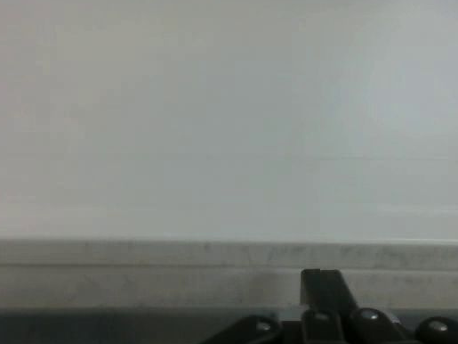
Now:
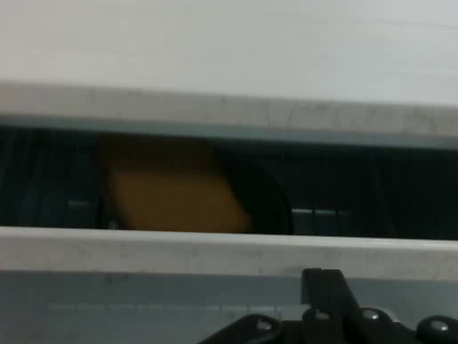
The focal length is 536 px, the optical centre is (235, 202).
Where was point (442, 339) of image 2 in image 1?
on the gripper
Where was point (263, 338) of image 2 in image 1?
on the gripper
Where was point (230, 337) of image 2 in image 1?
on the gripper
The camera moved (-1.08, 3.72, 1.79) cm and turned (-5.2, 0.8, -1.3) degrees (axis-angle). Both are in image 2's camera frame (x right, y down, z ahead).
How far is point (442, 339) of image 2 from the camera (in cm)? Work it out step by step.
In image 1: it moves with the camera, so can't triangulate
Depth by eye ~ 13.3 cm
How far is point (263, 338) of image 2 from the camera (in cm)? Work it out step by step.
In image 1: it moves with the camera, so can't triangulate
Depth by eye ~ 12.9 cm
